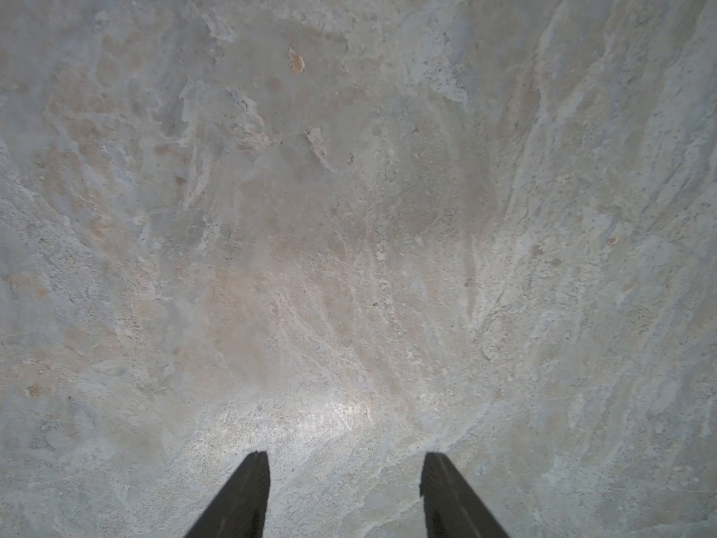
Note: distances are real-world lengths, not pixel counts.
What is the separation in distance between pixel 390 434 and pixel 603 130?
0.673 ft

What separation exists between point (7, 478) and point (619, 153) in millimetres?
416

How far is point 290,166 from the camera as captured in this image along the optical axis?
0.176 meters

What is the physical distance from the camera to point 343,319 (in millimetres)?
186

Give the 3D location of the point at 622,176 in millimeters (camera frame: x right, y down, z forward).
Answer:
(148, -48, 183)

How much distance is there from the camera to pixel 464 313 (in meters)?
0.188

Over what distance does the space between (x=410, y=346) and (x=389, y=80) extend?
0.460 ft

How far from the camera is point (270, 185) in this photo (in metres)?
0.176

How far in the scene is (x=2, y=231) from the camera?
0.173 metres

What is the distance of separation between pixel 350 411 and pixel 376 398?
0.018 metres

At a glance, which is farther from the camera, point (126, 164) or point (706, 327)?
point (706, 327)

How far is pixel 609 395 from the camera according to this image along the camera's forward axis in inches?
7.75

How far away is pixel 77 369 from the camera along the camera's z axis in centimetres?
18.4

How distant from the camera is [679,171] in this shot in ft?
0.604

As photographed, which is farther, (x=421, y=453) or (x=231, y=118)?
(x=421, y=453)

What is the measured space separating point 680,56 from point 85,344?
368 millimetres

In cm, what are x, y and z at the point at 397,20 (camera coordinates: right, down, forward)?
(2.0, -12.2, 17.0)

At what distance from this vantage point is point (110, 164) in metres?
0.172

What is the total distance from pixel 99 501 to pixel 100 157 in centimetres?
20.2

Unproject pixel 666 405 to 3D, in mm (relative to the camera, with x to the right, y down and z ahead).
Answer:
(192, 79, 199)
